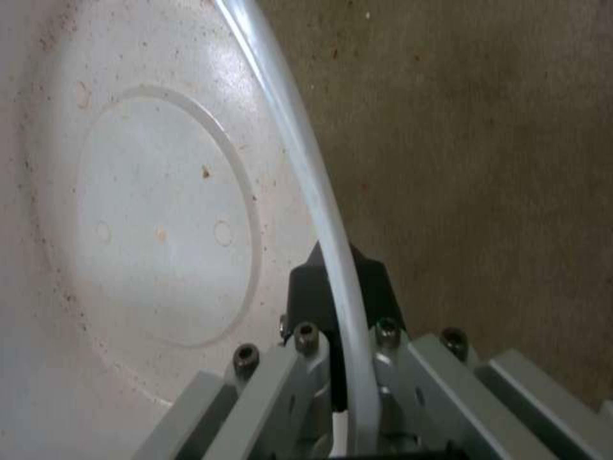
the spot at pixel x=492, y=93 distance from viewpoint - 61.0 centimeters.
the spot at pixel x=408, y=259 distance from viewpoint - 75.0 centimeters.
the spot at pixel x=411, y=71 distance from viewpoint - 64.6 centimeters.
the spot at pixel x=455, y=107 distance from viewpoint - 63.7 centimeters.
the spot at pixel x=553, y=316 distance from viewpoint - 67.8 centimeters.
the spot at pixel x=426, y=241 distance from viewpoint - 72.4 centimeters.
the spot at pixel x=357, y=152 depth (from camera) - 72.6 centimeters.
